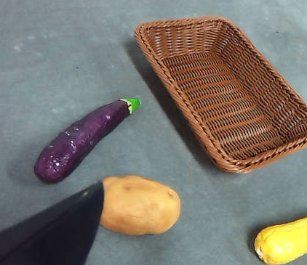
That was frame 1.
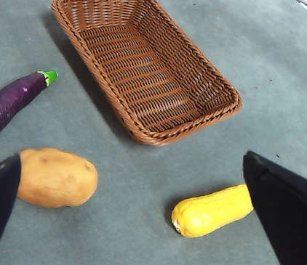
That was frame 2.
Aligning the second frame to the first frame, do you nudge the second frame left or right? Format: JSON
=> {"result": "right"}
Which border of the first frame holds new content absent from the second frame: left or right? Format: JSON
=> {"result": "left"}
